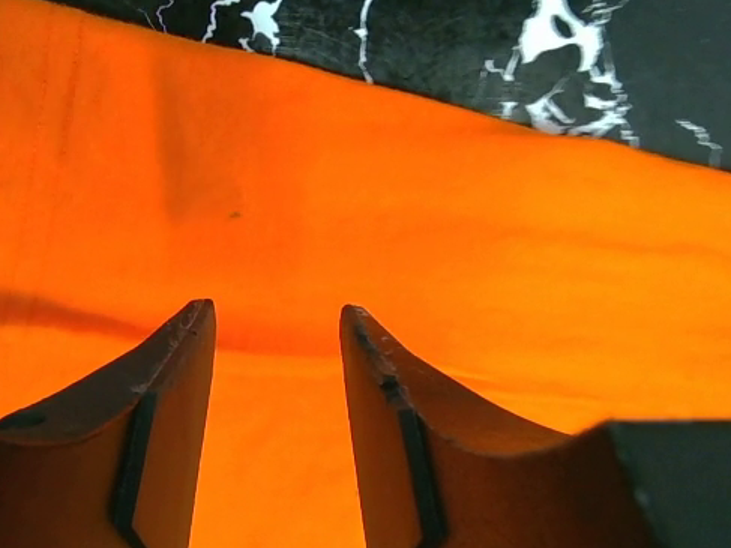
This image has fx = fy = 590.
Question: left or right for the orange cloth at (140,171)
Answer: left

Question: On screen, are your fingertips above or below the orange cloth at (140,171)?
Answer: below

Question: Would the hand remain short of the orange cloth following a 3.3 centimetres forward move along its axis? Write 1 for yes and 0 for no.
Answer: 1

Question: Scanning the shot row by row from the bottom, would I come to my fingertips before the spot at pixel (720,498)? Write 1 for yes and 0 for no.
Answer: 0

